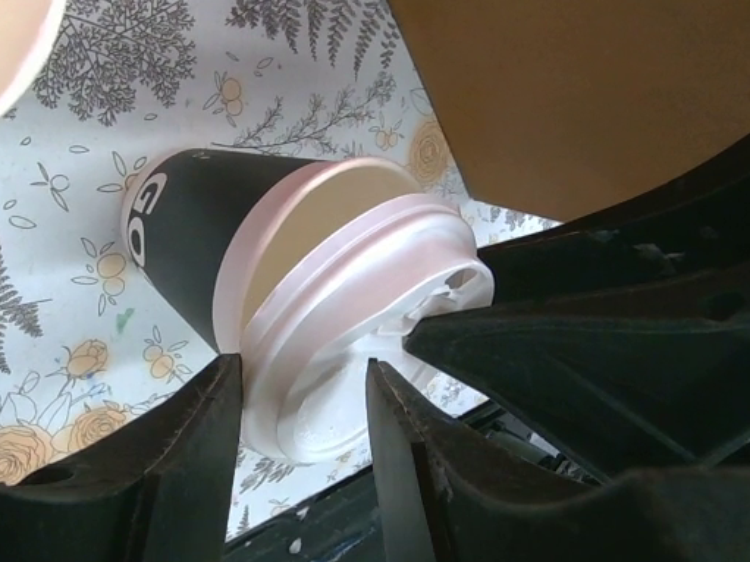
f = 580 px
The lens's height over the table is twenty-three centimetres.
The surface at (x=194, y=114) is zero centimetres above the table.
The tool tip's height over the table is thirteen centimetres.
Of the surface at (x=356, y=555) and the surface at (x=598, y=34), the surface at (x=356, y=555) is lower.
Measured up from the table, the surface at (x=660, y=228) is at eighteen centimetres.
